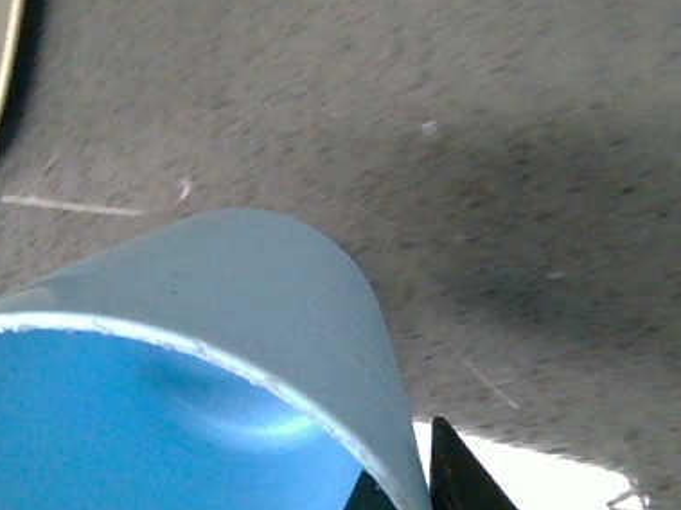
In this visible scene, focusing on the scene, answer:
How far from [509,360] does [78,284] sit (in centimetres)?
19.8

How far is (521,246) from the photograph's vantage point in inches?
9.88

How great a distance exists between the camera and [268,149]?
0.29 m

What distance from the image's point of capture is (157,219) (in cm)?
31.8

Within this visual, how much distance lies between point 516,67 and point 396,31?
0.05 m

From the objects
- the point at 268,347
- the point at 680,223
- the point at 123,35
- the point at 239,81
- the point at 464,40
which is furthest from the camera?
the point at 123,35

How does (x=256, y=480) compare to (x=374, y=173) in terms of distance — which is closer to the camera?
(x=256, y=480)

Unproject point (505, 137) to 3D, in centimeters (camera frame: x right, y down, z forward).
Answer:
(5.9, -4.2, 25.5)

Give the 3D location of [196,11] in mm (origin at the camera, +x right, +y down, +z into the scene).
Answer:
(-62, -106, 313)

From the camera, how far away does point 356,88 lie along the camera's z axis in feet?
0.92

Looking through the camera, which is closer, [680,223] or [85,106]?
[680,223]

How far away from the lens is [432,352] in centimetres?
26.3

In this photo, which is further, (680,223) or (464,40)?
(464,40)

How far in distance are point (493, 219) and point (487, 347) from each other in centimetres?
4.5

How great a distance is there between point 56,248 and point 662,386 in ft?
0.88

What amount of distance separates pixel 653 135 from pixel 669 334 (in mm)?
65

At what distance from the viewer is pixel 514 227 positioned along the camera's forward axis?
253mm

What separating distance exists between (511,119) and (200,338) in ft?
0.68

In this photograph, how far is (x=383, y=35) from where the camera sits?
0.28 m

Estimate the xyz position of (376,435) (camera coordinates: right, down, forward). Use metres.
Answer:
(0.004, 0.019, 0.075)

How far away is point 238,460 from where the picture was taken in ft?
0.55

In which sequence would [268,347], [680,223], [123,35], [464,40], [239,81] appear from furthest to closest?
1. [123,35]
2. [239,81]
3. [464,40]
4. [680,223]
5. [268,347]

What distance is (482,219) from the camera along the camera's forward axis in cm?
25.7
